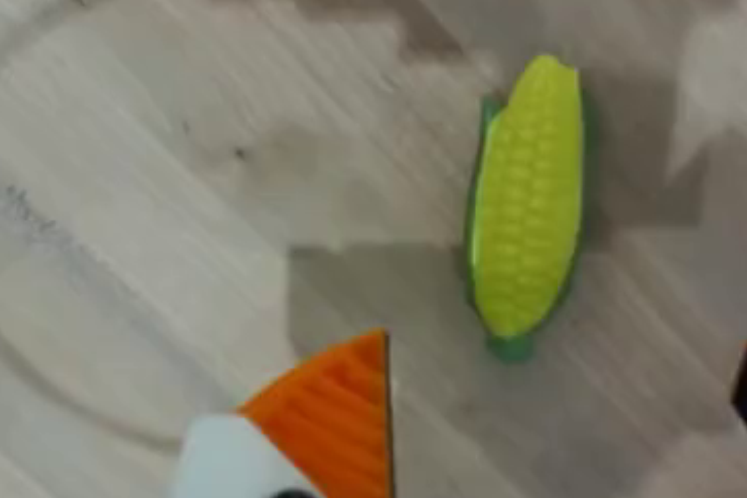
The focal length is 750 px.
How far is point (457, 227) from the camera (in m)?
0.261
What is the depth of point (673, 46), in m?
0.240
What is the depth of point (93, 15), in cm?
24.2
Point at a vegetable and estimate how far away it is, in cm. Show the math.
Pixel: (527, 202)
Edge pixels: (518, 361), (532, 61)
Apparent span = √((532 - 518)² + (361 - 61)²) = 300 px
Physical span ≈ 9.6 cm
Distance = focal length × physical span / apparent span = 750 × 9.6 / 300 = 24.0 cm
